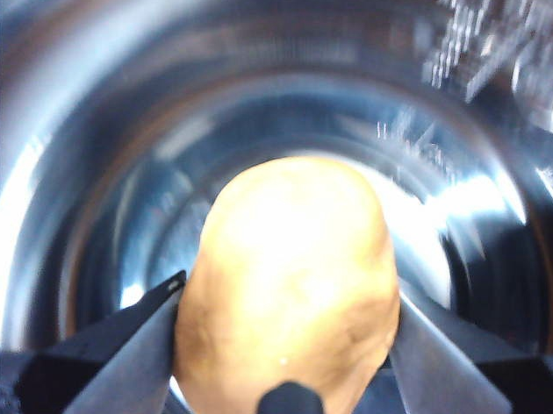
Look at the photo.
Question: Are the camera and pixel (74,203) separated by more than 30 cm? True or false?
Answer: false

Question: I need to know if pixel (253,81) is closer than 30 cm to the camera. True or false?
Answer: true

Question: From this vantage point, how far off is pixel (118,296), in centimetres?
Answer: 17.8 cm

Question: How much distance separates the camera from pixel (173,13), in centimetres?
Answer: 13.1 cm

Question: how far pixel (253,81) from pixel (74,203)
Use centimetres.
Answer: 8.7 cm

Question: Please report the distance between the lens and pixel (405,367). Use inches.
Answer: 4.6 in

